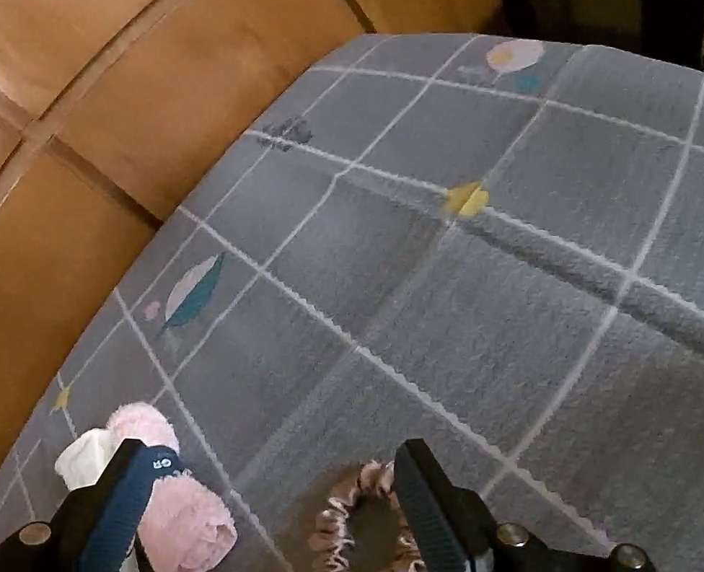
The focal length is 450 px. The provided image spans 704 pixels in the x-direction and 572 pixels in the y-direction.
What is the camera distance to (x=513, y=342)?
205 mm

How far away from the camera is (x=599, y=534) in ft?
0.454

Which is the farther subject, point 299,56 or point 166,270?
point 299,56

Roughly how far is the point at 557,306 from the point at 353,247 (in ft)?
0.449

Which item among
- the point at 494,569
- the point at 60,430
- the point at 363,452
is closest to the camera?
the point at 494,569

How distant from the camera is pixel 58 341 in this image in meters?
0.413

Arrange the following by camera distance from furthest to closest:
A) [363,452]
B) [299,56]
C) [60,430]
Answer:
[299,56] → [60,430] → [363,452]

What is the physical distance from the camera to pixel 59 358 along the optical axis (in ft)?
1.372

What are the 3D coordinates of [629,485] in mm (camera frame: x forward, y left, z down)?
(144, -118, 76)

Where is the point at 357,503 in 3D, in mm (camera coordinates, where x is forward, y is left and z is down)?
(192, -5, 102)

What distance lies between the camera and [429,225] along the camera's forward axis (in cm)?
26.9

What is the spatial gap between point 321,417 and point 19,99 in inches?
15.67

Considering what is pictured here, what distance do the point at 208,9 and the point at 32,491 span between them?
0.542 meters

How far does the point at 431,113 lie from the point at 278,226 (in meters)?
0.151

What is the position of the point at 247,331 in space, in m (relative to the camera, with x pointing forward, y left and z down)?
(0.294, 0.071, 0.031)

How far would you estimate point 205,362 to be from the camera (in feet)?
0.972

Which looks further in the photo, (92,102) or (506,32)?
(506,32)

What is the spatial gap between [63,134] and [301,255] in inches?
11.13

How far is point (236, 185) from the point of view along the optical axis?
1.320 feet

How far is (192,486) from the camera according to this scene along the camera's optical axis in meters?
0.214

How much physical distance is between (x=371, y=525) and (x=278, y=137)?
353 mm

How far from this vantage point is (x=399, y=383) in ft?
0.730

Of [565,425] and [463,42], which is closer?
[565,425]
